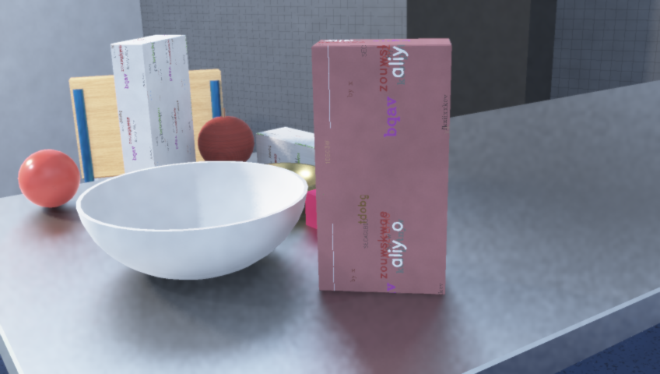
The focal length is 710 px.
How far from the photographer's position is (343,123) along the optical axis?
472 mm

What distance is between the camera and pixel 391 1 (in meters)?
3.174

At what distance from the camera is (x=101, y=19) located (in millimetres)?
3686

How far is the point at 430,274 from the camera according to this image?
0.496m

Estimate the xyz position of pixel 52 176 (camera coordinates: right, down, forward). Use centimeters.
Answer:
(-26.4, -1.0, 67.7)

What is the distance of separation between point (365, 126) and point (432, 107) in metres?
0.045

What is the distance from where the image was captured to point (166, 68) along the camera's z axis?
2.433 feet

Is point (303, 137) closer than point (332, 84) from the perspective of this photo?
No

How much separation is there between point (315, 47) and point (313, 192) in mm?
197

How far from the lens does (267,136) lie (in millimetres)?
812

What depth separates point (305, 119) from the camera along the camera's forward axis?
3.572 metres

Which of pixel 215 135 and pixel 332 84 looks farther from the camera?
pixel 215 135

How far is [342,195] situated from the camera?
1.599 ft

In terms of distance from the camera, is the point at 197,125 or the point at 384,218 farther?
the point at 197,125

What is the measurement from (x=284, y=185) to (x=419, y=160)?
0.537ft

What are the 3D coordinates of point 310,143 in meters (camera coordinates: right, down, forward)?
(-0.021, -0.047, 0.772)

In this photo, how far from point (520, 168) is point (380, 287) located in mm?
356

